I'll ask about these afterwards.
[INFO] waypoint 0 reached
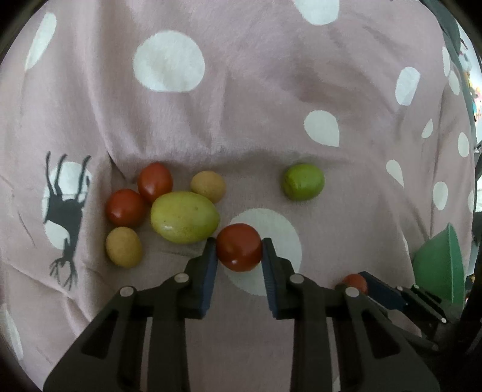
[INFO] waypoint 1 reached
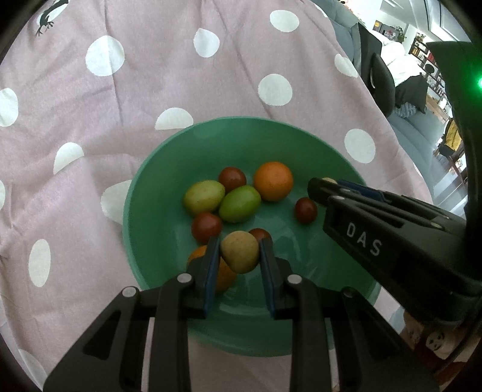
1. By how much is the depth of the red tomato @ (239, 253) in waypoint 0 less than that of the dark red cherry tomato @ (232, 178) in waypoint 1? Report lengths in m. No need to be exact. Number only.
0.09
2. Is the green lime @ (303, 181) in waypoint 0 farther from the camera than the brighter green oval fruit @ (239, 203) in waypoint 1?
No
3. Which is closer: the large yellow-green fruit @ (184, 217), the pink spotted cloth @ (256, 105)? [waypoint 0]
large yellow-green fruit
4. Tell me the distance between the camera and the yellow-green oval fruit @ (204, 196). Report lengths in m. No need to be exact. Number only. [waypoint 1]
0.18
